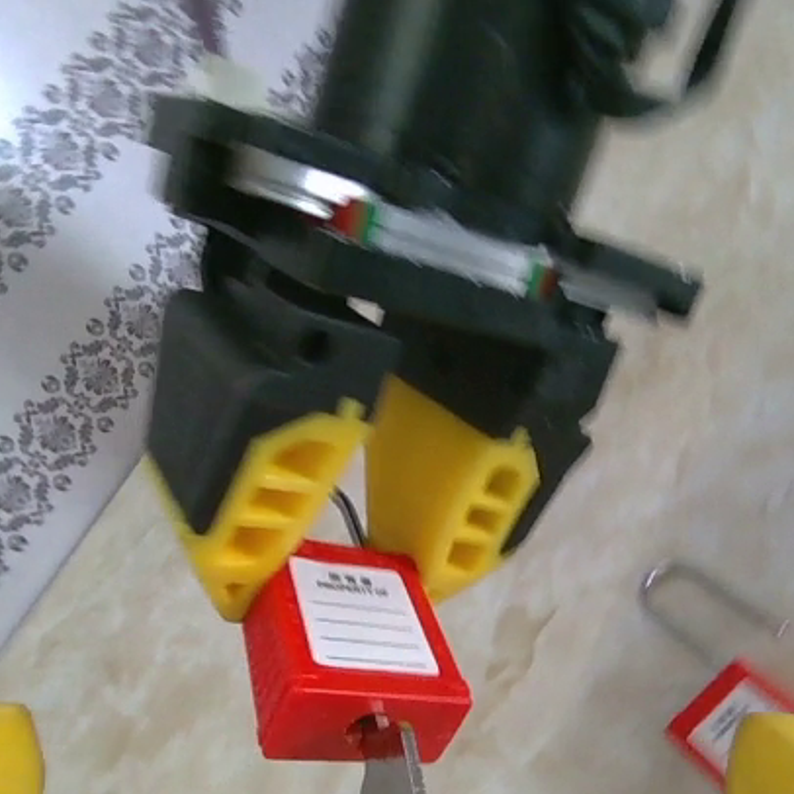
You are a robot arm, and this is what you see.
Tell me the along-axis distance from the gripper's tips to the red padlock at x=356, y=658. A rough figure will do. 0.05 m
